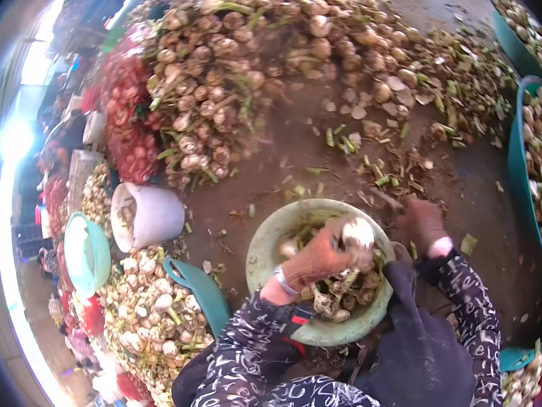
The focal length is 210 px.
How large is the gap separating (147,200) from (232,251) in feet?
1.123

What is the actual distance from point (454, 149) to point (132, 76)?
0.964m

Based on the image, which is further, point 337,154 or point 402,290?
point 337,154

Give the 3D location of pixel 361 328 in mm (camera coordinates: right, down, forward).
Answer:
(204, 286, 384)

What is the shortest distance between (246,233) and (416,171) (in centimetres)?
52.0

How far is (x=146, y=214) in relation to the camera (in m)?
0.603

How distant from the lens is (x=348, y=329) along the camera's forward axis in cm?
41.5

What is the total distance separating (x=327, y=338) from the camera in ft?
1.389

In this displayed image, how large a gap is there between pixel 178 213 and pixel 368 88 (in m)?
0.756

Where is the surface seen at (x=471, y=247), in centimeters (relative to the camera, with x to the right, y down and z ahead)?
(52.0, 10.6, 34.4)

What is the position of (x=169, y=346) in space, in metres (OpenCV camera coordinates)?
(-0.307, 0.409, 0.452)

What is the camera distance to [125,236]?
2.266 feet

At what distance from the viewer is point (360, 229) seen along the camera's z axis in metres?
0.272

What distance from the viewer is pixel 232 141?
581mm

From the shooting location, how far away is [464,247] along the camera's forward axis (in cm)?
35.1

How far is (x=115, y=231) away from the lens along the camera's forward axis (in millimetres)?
656

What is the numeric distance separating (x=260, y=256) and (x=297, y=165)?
263mm

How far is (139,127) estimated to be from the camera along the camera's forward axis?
659 millimetres

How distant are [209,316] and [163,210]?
0.391 metres
